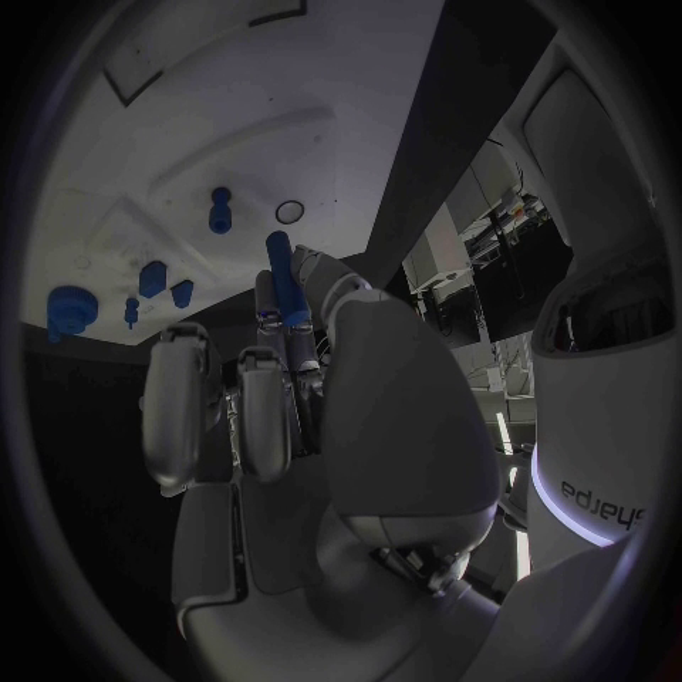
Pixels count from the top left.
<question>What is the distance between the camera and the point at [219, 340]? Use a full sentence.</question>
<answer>In this image, the depth of the point at [219, 340] is roughly 36.3 cm.</answer>
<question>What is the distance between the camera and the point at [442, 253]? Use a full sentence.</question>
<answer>In this image, the depth of the point at [442, 253] is roughly 127.8 cm.</answer>
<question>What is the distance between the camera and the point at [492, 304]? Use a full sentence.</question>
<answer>In this image, the depth of the point at [492, 304] is roughly 86.4 cm.</answer>
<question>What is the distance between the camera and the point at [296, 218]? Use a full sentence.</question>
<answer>In this image, the depth of the point at [296, 218] is roughly 13.7 cm.</answer>
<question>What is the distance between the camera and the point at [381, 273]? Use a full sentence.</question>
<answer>In this image, the depth of the point at [381, 273] is roughly 34.2 cm.</answer>
